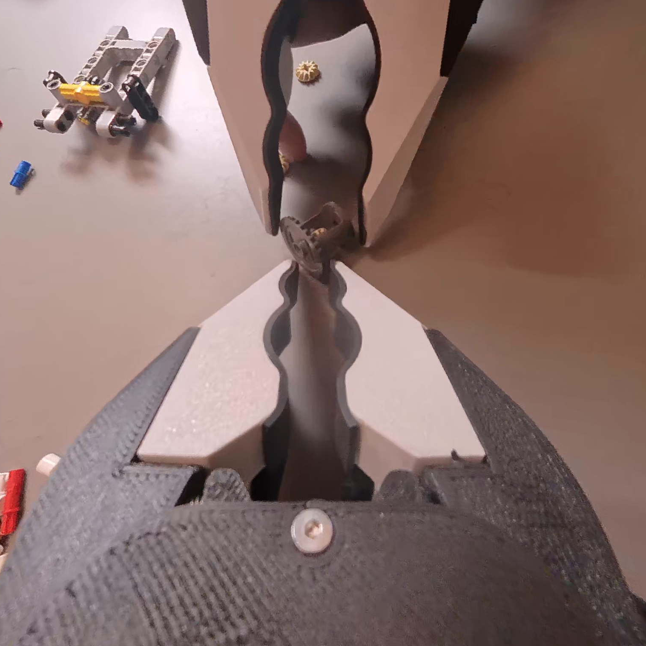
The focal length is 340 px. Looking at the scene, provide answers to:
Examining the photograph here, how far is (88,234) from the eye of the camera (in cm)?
17.5

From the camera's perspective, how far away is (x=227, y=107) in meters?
0.11

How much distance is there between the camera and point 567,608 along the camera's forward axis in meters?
0.05

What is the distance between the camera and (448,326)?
14.5 cm

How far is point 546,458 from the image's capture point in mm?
68

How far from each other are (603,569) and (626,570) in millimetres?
101

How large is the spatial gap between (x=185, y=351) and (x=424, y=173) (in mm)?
136

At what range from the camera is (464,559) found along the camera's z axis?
0.05 m

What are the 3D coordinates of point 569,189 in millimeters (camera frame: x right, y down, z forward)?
(109, -60, 150)

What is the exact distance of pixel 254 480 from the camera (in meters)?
0.14

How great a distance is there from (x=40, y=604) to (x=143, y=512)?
0.01 metres

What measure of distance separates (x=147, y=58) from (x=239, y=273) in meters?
0.14

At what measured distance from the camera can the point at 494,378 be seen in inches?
5.48

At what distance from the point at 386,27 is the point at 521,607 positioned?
0.437 feet

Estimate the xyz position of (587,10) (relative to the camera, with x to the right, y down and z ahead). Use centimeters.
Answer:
(13.5, -16.1, 16.7)

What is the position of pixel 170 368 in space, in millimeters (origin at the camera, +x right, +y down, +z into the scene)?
(-37, 10, 83)

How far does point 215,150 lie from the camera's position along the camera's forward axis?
0.18 metres
